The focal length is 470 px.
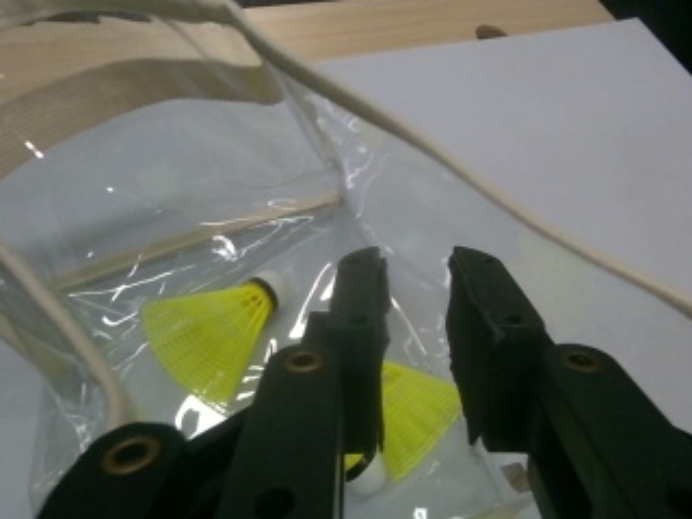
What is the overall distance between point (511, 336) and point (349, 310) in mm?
27

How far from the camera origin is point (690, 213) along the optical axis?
46.6cm

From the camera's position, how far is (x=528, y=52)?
0.520 m

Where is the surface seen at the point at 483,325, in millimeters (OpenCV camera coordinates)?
(23, 11, 79)

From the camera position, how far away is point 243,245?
328 millimetres

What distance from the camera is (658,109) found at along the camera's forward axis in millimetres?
538

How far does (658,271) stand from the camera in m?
0.417

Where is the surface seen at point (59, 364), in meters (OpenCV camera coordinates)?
(-0.157, 0.058, 0.265)

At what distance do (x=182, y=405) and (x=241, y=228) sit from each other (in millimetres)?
124

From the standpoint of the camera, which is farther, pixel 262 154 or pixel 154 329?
pixel 262 154

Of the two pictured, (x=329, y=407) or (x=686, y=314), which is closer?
(x=329, y=407)

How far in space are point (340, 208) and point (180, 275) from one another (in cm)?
12.6

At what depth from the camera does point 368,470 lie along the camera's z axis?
0.875ft

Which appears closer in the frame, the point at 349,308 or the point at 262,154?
the point at 349,308

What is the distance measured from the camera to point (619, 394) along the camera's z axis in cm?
6.2

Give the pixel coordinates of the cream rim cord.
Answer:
(582, 254)

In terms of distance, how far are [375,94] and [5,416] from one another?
14.06 inches

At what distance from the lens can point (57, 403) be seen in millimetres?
263
